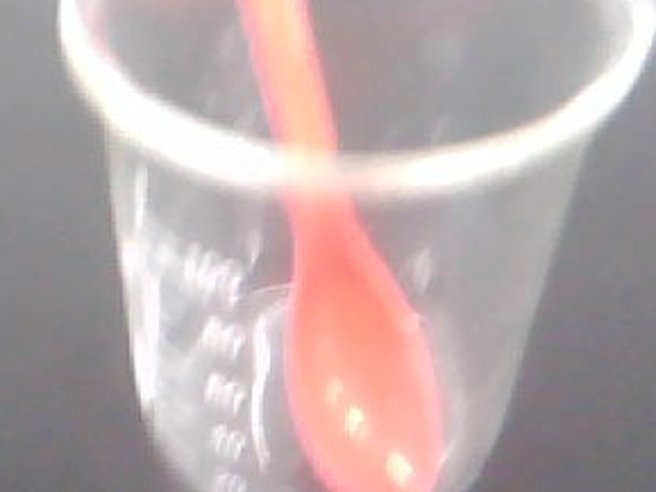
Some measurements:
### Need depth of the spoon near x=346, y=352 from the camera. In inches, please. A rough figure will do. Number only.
6

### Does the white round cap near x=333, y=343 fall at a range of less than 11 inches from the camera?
no white round cap in view

